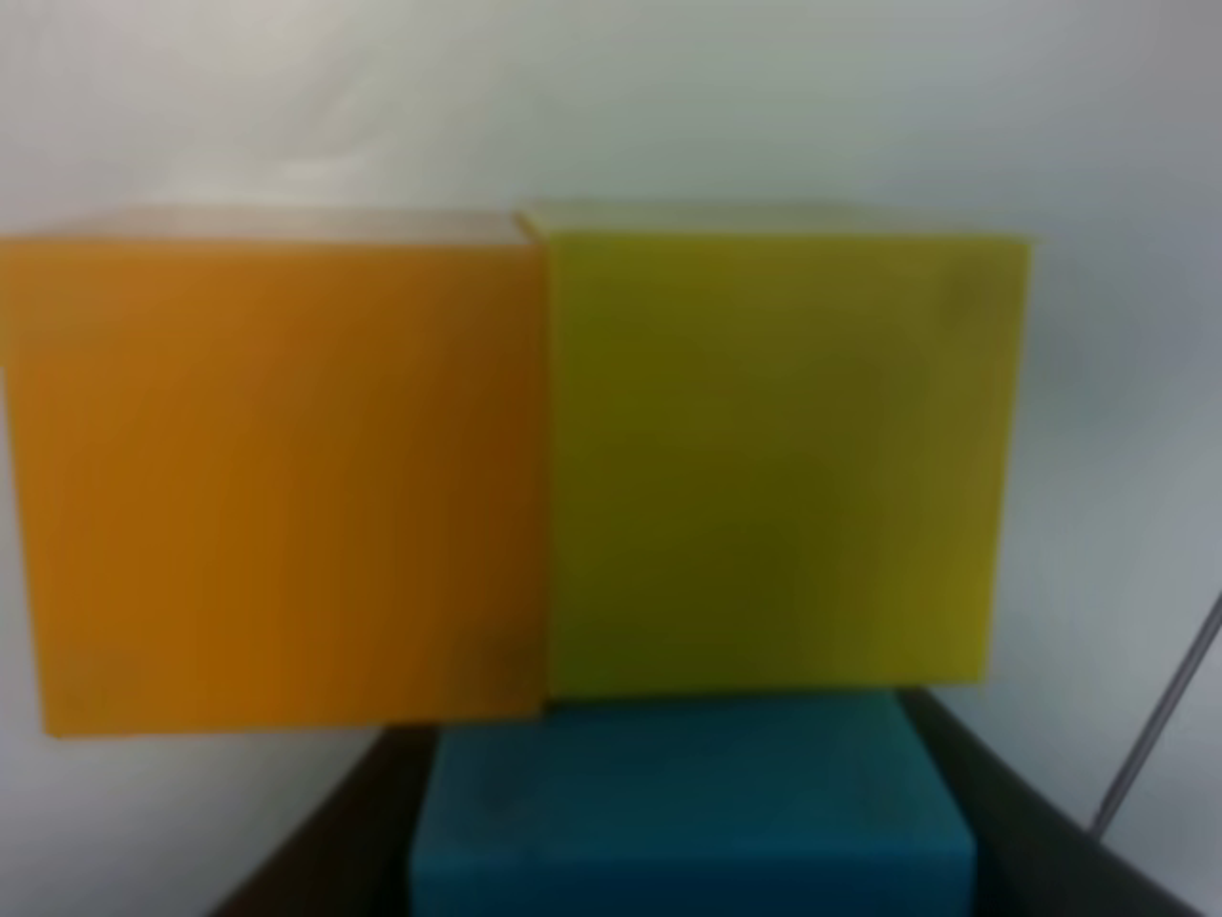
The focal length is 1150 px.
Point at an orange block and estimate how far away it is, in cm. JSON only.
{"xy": [277, 411], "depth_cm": 9.0}
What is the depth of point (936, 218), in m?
0.13
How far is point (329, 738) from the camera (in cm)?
13.5
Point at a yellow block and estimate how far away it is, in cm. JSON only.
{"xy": [783, 381], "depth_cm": 9.5}
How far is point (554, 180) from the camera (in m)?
0.12
